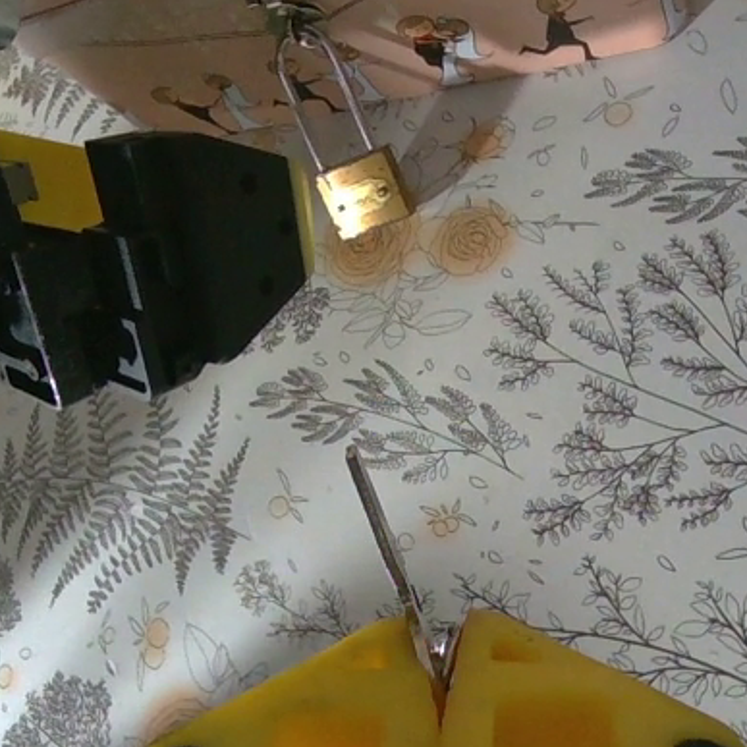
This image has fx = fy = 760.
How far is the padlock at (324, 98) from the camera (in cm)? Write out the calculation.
Actual span ≈ 7.1 cm
Edges: (294, 26), (378, 224)
Span in the image = √((378 - 294)² + (224 - 26)²) = 215 px
Distance = focal length × actual span / span in the image = 760 × 7.1 / 215 = 25.1 cm
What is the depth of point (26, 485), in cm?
32.8
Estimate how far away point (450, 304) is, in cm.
26.1
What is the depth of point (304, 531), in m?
0.260
